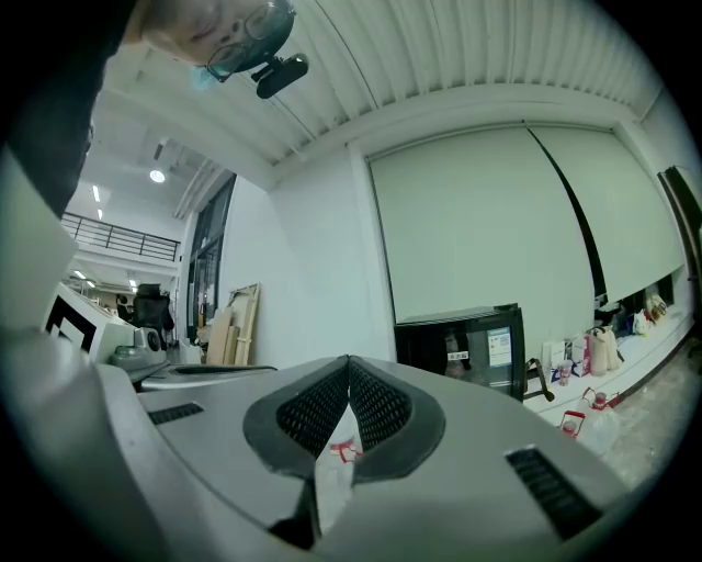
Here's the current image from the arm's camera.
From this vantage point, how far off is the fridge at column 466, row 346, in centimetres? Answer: About 41.6 centimetres.
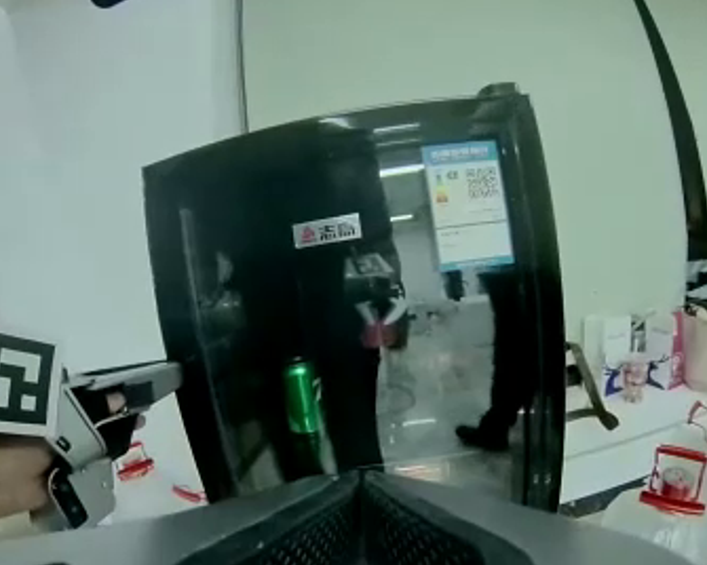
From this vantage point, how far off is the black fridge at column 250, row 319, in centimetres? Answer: About 29.4 centimetres.
